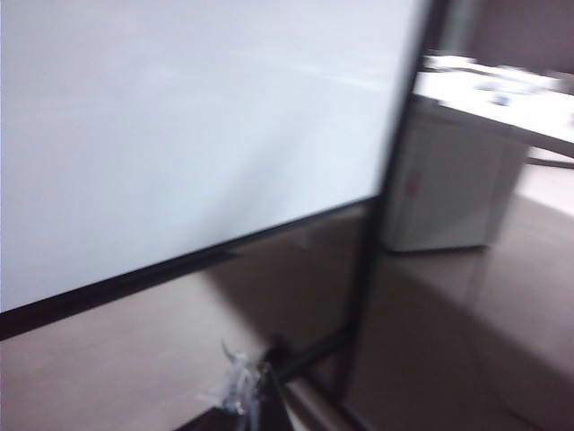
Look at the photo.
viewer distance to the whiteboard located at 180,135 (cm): 45.2
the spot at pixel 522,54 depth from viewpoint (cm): 151.5
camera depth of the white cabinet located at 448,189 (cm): 161.8
